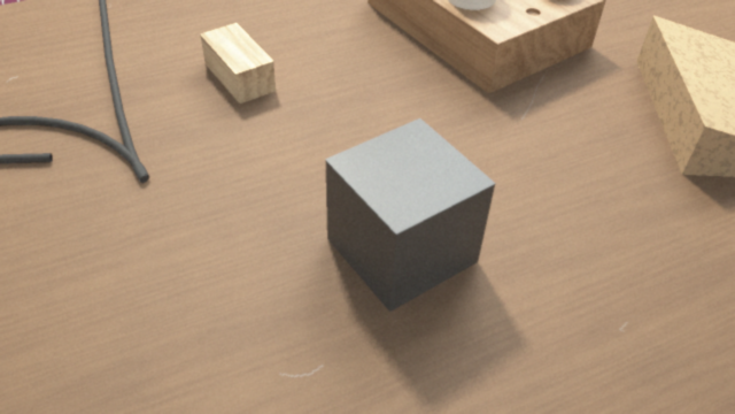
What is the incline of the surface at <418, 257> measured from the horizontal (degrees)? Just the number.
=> 90
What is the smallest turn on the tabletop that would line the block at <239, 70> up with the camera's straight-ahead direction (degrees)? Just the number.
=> 35
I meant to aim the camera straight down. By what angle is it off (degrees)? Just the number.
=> 44
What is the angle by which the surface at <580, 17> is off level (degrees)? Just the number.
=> 89
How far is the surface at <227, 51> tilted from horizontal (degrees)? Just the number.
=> 0
